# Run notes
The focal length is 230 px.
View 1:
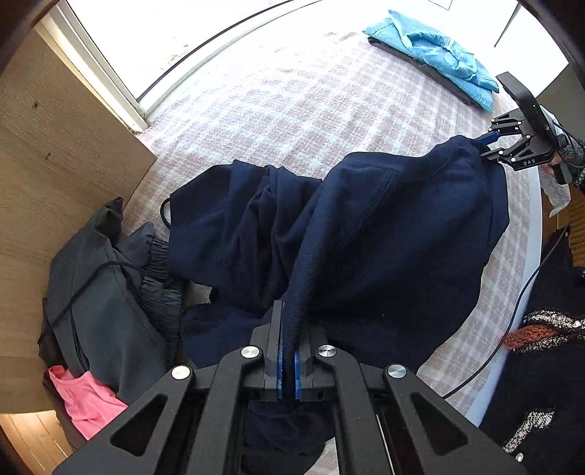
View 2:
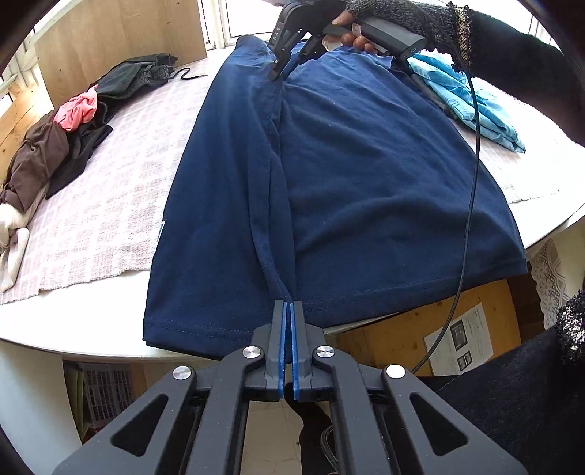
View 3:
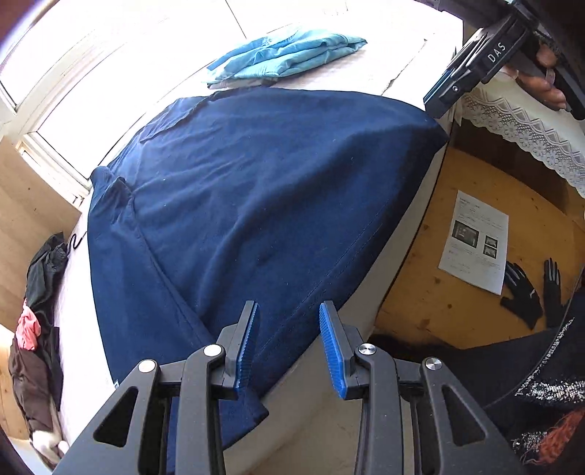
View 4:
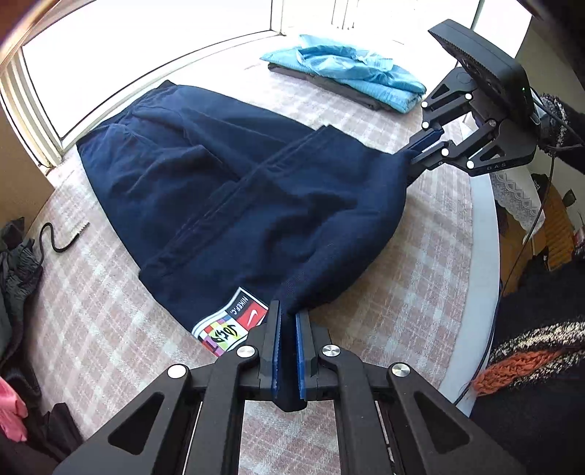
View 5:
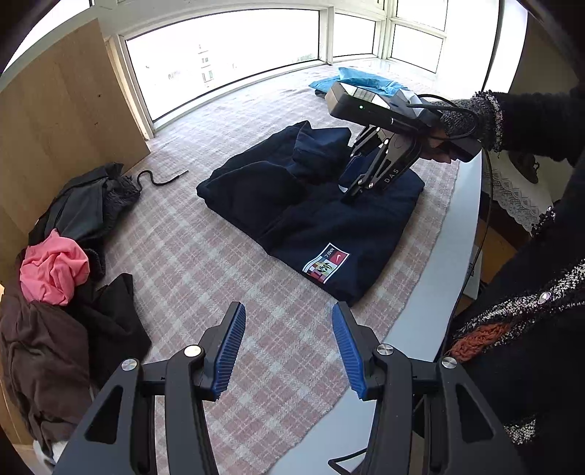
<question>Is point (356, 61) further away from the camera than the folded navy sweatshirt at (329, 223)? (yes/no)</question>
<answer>yes</answer>
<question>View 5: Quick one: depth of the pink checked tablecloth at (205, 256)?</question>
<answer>27 cm</answer>
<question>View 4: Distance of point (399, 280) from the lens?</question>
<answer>23 cm</answer>
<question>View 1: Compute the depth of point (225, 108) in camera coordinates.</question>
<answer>26 cm</answer>
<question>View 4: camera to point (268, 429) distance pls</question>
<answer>16 cm</answer>
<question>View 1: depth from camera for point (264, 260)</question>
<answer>18 cm</answer>
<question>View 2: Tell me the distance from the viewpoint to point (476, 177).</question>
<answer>19 cm</answer>
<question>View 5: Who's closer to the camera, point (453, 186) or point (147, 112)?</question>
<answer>point (453, 186)</answer>
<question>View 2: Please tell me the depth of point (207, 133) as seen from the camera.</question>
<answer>20 cm</answer>
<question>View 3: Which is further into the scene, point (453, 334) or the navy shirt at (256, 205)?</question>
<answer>point (453, 334)</answer>
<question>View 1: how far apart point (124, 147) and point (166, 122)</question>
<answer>9 cm</answer>
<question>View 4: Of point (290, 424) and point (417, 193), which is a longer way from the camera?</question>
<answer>point (417, 193)</answer>
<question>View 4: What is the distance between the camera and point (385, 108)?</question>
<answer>38 cm</answer>
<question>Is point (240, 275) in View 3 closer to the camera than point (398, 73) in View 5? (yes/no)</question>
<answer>yes</answer>
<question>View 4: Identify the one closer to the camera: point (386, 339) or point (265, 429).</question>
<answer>point (265, 429)</answer>
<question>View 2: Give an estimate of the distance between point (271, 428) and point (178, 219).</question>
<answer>99 cm</answer>
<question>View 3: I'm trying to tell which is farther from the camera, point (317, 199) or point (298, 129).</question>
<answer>point (298, 129)</answer>
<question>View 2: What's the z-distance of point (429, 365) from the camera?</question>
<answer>48 cm</answer>
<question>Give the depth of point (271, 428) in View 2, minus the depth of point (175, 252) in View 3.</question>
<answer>56 cm</answer>
